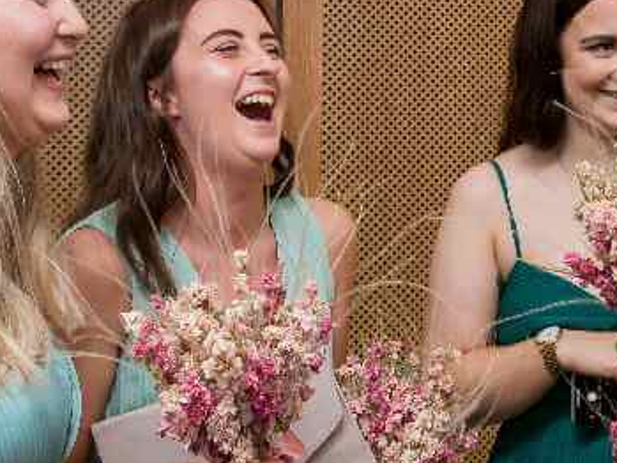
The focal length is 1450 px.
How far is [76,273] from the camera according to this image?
7.60 feet

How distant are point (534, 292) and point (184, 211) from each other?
2.18 ft

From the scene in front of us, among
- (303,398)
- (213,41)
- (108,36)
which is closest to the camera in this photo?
(303,398)

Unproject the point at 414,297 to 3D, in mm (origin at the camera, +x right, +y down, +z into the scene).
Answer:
(299, 187, 4078)

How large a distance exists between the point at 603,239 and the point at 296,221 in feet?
2.79

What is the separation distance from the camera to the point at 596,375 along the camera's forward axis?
2539 mm

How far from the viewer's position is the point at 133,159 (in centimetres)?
247

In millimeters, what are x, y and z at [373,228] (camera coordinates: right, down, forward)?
(184, -7, 4074)

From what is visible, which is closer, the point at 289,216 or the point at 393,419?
the point at 393,419

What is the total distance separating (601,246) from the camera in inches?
71.4

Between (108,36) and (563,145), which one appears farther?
(108,36)

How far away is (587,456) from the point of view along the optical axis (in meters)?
2.59

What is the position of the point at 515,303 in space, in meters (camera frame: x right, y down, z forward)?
(0.39, 0.13, 2.69)

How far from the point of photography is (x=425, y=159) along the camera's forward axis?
4.10m

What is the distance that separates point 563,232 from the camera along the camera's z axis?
8.95 ft

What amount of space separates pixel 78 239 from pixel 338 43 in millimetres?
1796

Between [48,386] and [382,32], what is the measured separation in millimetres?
2330

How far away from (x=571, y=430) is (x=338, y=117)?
1603 mm

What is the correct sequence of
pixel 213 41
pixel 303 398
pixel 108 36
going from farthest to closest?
pixel 108 36, pixel 213 41, pixel 303 398

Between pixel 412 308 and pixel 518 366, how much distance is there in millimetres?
1491

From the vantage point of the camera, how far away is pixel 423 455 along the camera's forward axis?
2019mm

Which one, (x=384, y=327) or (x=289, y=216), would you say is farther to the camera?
(x=384, y=327)

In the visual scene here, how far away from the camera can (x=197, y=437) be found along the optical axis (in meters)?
1.69
